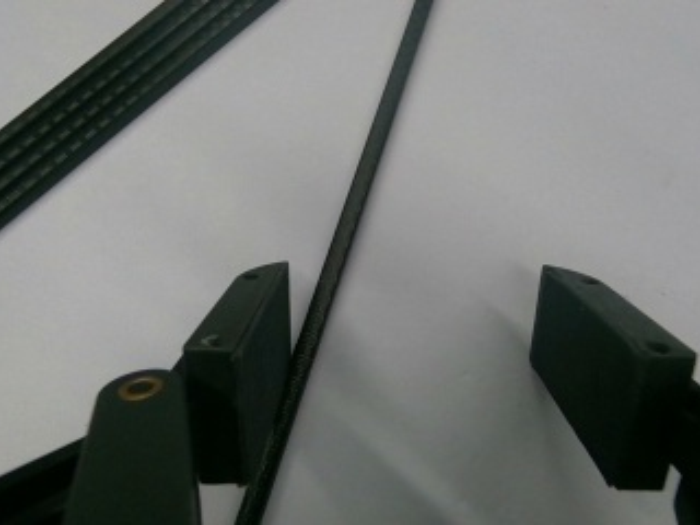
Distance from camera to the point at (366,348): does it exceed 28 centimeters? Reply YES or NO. NO
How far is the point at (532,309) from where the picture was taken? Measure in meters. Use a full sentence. In camera coordinates, the point at (532,309) has a depth of 0.11 meters.
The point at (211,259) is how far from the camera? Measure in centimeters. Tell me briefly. The depth of the point at (211,259) is 12 centimeters.
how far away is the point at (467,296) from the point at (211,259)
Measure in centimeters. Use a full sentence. In the real scene, the point at (211,259) and the point at (467,296) are separated by 6 centimeters, point to point.
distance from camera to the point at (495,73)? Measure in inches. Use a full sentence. The camera is separated from the point at (495,73) by 6 inches.
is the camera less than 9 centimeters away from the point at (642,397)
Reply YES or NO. YES
